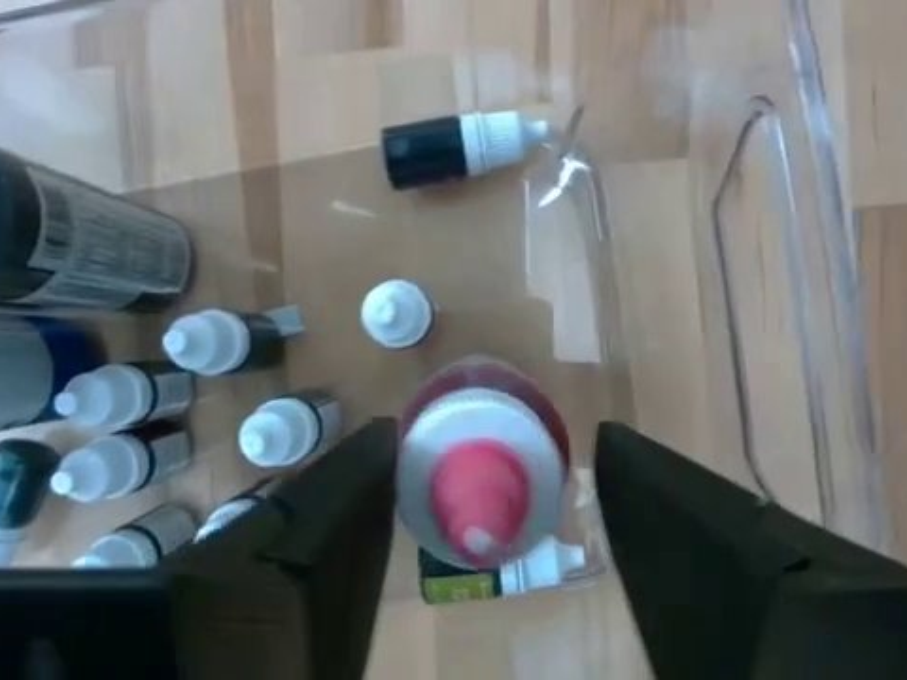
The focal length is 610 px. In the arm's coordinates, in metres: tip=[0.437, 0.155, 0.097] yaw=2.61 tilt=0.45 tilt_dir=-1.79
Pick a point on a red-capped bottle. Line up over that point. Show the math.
Red-capped bottle: pixel (482, 463)
Going straight down, the gripper lands at: (509, 453)
Offset right in the image: about -0.003 m
Offset up in the image: about -0.001 m
Image right, in the arm's axes = (cos(yaw), sin(yaw)) = (cos(2.61), sin(2.61)) = (-0.862, 0.507)
Image up, in the arm's axes = (-sin(yaw), cos(yaw)) = (-0.507, -0.862)
Move = offset right * image right + offset up * image up = -0.003 * (-0.862, 0.507) + (-0.001) * (-0.507, -0.862) = (0.003, -0.001) m
Target = tip + move = (0.437, 0.155) + (0.003, -0.001) = (0.440, 0.154) m
Length of the move = sqrt(0.003^2 + (-0.001)^2) = 0.003 m
Already lined up (within 0.02 m)? 0.003 < 0.02, so yes
